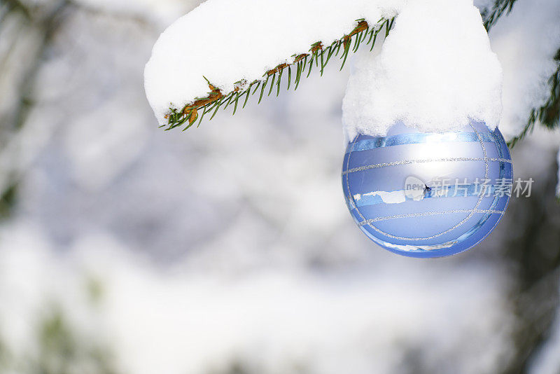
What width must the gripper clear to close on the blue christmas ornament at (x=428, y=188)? 73 mm.
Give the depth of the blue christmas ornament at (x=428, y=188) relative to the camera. 298 mm.
